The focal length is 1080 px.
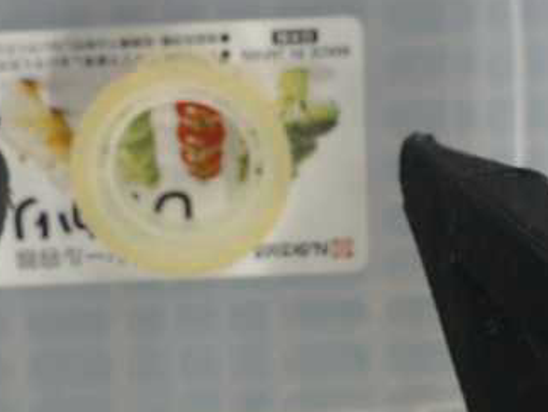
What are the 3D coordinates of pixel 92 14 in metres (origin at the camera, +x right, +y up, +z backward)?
(-0.036, 0.038, -0.209)

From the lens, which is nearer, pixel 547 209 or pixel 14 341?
pixel 547 209

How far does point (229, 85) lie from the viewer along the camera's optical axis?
21.2 cm

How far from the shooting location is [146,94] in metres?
0.21

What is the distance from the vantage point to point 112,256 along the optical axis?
221mm

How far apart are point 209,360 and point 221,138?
0.05 m

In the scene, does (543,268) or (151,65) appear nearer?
(543,268)

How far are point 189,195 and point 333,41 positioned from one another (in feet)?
0.14

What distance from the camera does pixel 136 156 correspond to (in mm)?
214

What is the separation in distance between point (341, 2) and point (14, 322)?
0.309 ft

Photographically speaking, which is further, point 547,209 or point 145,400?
point 145,400

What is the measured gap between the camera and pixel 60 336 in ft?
0.74

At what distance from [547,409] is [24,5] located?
0.420ft

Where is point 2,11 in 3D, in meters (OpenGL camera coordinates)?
(-0.053, 0.038, -0.208)

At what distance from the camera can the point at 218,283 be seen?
0.739 feet

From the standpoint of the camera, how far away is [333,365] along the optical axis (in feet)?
0.76

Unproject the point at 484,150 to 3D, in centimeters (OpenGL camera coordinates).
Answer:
(4.2, 1.1, -22.0)

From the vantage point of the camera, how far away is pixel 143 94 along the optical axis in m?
0.21

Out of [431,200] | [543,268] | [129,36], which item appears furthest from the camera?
[129,36]

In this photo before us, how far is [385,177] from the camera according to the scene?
22.0 centimetres

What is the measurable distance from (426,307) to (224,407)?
0.05 metres

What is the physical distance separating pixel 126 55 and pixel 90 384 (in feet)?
0.23

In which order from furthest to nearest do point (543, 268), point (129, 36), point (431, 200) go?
1. point (129, 36)
2. point (431, 200)
3. point (543, 268)
